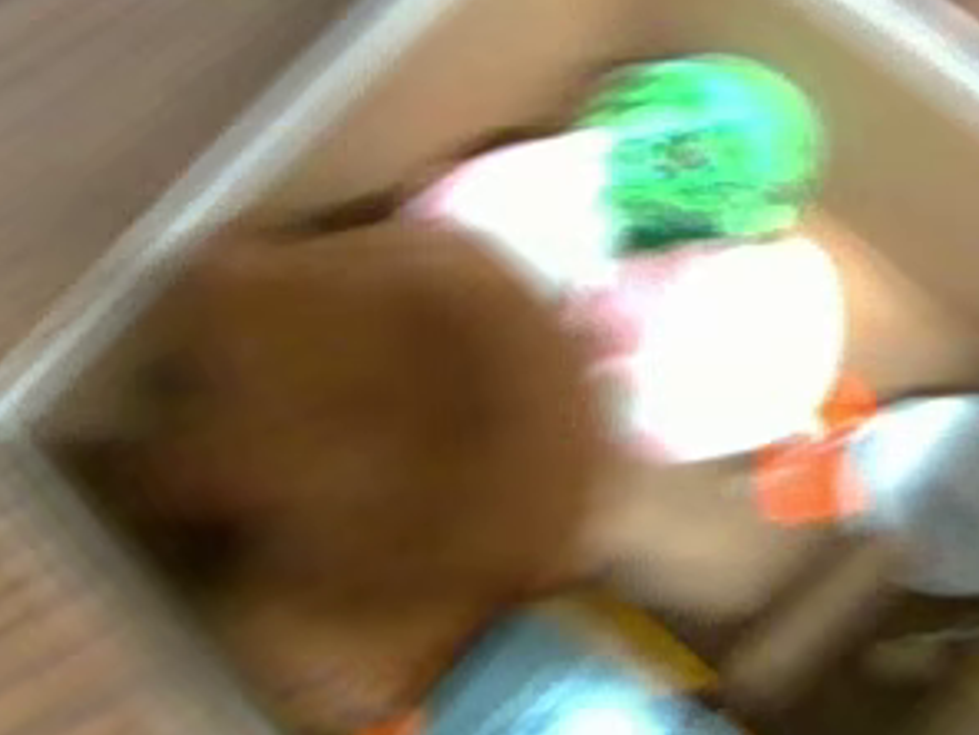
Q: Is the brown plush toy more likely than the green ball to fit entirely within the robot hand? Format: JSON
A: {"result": "no"}
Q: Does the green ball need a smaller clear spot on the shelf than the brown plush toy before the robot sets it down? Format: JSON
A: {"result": "yes"}
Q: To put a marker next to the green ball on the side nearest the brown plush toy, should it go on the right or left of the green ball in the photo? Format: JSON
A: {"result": "left"}
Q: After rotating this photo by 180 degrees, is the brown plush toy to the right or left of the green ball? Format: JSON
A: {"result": "right"}
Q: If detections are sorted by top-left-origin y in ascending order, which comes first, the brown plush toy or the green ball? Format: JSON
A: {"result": "the green ball"}
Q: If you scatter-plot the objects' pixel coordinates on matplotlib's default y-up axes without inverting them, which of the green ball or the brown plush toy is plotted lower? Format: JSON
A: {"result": "the green ball"}
